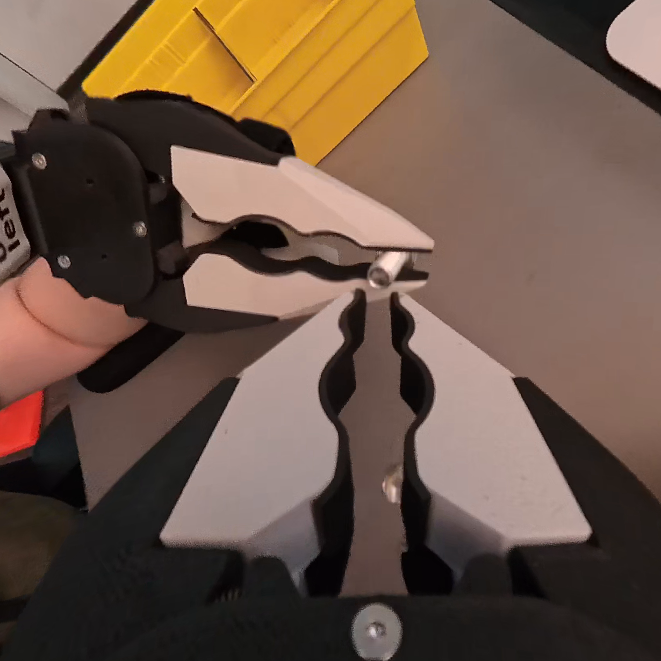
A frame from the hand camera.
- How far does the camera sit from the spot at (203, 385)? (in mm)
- 416 millimeters.
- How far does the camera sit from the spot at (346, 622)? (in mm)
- 51 millimeters.
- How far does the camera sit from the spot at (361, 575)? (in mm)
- 291 millimeters.
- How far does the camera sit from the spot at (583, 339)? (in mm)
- 254 millimeters.
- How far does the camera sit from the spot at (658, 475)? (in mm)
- 217 millimeters.
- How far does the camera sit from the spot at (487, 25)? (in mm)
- 356 millimeters.
